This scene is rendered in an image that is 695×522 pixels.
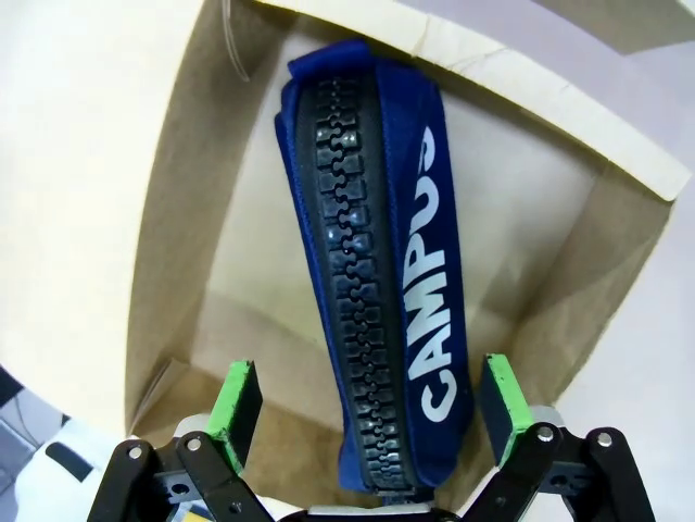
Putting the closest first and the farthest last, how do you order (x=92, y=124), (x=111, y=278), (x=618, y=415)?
(x=92, y=124) → (x=111, y=278) → (x=618, y=415)

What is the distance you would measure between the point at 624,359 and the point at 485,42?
22.7 cm

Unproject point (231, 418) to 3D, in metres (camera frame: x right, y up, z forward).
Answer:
(-0.034, -0.044, 0.107)

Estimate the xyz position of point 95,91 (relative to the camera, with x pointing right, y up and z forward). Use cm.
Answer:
(-10.4, 7.3, 12.7)

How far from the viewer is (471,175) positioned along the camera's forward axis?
198 mm

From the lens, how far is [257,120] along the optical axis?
8.05 inches

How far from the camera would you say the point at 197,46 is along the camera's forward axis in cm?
12.4

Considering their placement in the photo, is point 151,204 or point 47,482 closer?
point 151,204

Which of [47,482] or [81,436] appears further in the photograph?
[81,436]

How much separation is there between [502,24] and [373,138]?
0.412ft

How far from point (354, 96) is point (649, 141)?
0.102m

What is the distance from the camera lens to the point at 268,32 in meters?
0.165

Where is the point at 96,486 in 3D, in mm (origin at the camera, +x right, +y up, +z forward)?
(-253, -219, 296)

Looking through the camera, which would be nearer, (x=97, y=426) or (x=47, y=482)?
(x=97, y=426)

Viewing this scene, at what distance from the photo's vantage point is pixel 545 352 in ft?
0.566

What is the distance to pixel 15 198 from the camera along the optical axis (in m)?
0.154

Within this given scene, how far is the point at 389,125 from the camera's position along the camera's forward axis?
12.0cm

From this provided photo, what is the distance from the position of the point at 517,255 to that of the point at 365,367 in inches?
4.80

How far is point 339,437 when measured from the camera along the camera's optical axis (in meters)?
0.260

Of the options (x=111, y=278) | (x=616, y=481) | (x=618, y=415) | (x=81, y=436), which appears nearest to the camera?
(x=616, y=481)

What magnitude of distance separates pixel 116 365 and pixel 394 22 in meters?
0.190

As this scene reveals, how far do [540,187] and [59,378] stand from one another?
0.291 metres

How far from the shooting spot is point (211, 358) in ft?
0.862
